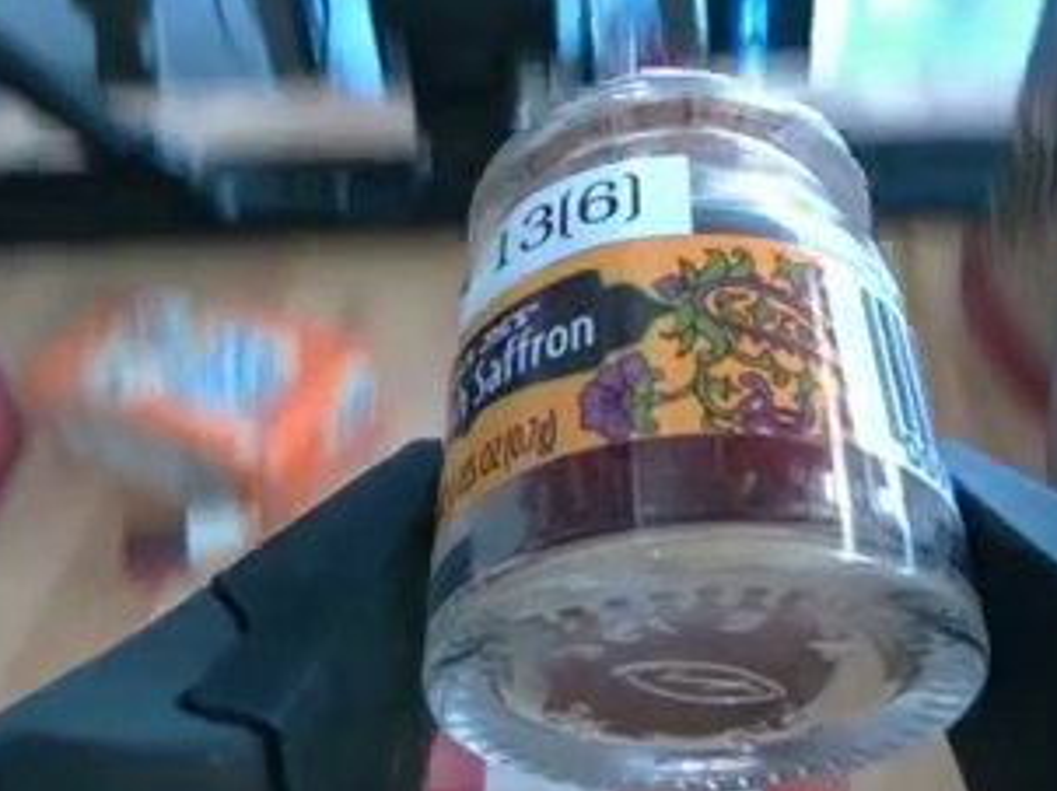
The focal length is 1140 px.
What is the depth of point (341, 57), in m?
1.70
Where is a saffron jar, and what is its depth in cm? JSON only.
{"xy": [712, 631], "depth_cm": 7.5}
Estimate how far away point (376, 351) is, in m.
0.52
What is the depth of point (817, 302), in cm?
8.3
